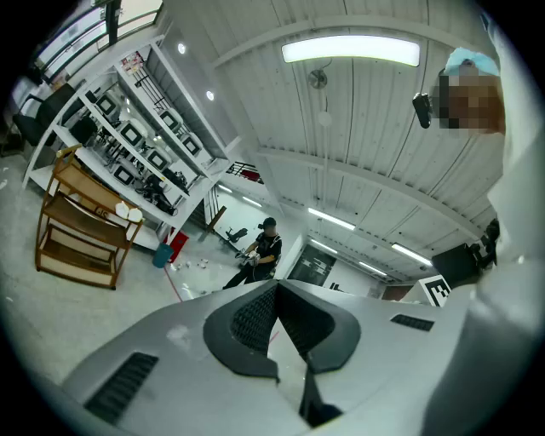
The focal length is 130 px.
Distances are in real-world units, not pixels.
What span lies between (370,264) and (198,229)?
6.968m

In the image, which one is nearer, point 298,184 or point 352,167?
point 352,167

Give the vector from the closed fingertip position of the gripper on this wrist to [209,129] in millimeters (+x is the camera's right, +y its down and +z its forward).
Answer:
(-857, -1210, 1253)

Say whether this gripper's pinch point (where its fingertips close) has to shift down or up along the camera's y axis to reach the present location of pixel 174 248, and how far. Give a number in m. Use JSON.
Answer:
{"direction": "down", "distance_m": 0.385}

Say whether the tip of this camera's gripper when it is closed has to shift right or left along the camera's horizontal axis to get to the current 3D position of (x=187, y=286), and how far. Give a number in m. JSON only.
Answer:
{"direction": "left", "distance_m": 1.228}

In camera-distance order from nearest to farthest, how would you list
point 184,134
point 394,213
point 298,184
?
point 184,134
point 394,213
point 298,184

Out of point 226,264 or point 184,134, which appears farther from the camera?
point 226,264

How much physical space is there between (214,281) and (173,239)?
1.124m

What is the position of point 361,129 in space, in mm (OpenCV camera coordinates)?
(1143, -1198, 1330)

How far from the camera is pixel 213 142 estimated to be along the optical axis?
1628mm

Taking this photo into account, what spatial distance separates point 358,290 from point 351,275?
2.920 feet

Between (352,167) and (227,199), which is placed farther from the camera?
(227,199)

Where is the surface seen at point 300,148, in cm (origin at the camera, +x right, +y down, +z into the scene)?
(45.8, -131.7, 223.1)

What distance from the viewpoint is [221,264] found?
331.4 centimetres

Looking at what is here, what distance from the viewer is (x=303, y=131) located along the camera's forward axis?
73.43 inches

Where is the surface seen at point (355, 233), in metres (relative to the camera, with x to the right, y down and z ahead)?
(2.332, 0.448, 3.417)

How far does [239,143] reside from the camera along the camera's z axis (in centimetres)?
231.5

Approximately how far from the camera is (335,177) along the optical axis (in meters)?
2.339

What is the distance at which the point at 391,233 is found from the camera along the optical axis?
262.5 cm

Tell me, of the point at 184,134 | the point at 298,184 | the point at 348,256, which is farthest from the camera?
the point at 348,256

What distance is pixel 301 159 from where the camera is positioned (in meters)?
2.242

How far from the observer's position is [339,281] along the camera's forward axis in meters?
5.720

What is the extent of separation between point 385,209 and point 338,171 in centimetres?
139.7

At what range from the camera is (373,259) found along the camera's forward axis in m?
4.399

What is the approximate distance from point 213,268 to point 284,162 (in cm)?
293.4

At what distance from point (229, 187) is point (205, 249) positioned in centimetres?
392.5

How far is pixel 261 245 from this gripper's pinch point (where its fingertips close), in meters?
1.913
